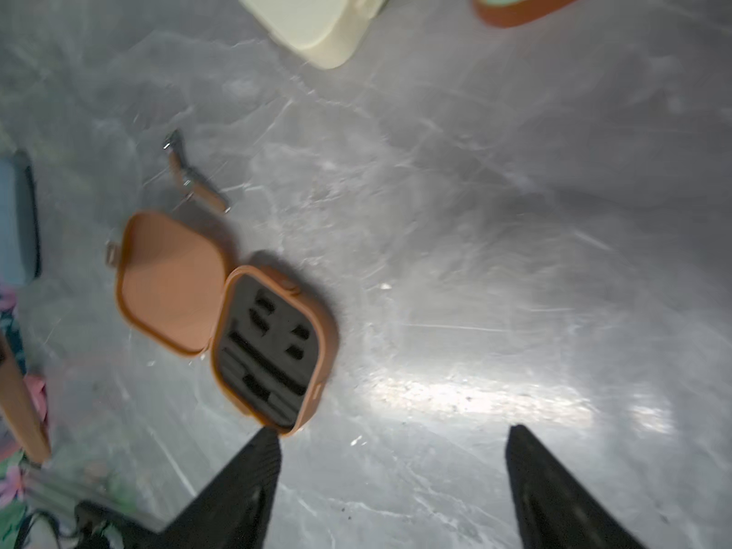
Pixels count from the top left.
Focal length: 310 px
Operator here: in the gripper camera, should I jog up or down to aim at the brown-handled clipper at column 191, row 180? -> Looks like up.
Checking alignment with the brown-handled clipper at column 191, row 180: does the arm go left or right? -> Left, judging by the image.
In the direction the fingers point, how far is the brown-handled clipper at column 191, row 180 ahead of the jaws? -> 22 centimetres more.
